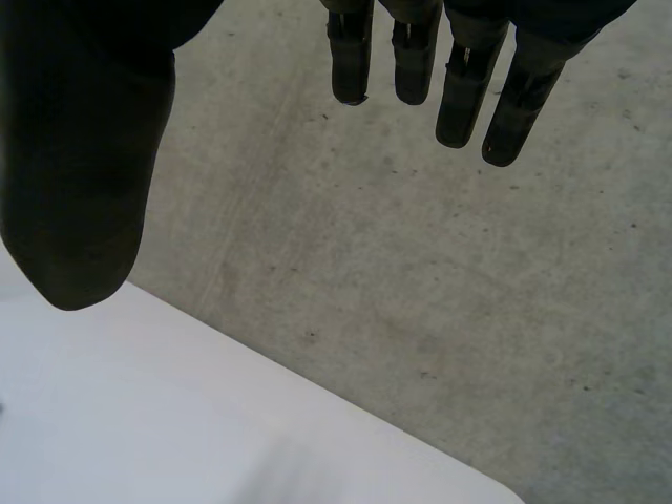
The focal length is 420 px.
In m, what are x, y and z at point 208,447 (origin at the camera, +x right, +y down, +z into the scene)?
(-0.145, 0.233, 0.481)

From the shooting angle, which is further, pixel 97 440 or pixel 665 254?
pixel 665 254

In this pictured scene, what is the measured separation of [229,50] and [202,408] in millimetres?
573

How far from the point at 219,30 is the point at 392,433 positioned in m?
0.741

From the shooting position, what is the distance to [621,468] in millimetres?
650

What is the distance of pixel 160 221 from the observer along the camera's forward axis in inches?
30.05

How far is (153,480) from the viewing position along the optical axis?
41.1 centimetres

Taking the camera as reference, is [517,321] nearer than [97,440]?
No

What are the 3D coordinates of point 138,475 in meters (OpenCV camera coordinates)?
(-0.194, 0.227, 0.410)

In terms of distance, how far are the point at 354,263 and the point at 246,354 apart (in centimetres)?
24.8

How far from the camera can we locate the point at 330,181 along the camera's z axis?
2.280ft

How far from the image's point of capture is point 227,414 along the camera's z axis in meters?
0.551

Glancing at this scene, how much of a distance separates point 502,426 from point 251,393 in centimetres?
41.5

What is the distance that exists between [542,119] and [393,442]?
554 millimetres

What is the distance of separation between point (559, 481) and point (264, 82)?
823mm

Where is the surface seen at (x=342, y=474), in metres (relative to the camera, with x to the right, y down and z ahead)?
(0.014, 0.293, 0.534)

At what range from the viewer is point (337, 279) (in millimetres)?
710

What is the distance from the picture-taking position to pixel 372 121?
67.1 centimetres

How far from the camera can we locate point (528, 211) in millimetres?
639

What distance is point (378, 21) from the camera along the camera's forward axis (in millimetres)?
652

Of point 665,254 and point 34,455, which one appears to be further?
point 665,254
